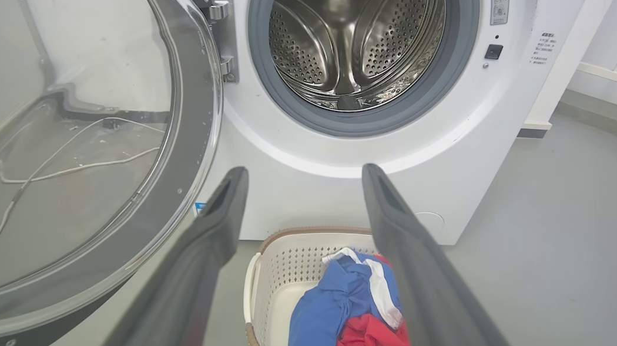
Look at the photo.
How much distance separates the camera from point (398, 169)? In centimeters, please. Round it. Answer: around 55 centimeters
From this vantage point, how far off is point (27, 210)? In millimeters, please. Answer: around 233 millimeters
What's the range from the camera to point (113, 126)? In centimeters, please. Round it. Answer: around 28 centimeters
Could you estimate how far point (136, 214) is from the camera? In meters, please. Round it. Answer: around 0.33 meters
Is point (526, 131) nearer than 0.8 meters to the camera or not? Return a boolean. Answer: false
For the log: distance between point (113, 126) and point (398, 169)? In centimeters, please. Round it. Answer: around 45 centimeters
